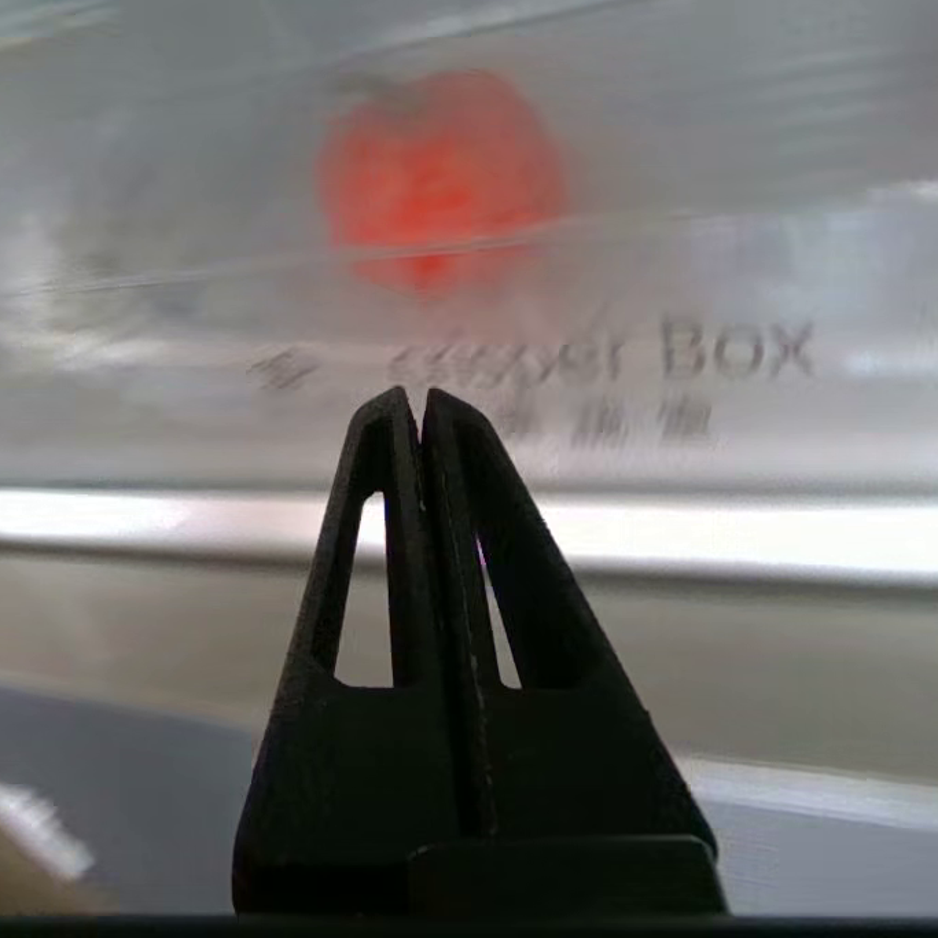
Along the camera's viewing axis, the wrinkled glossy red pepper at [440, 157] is 216 millimeters out.
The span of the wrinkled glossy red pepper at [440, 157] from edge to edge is 62 millimeters.
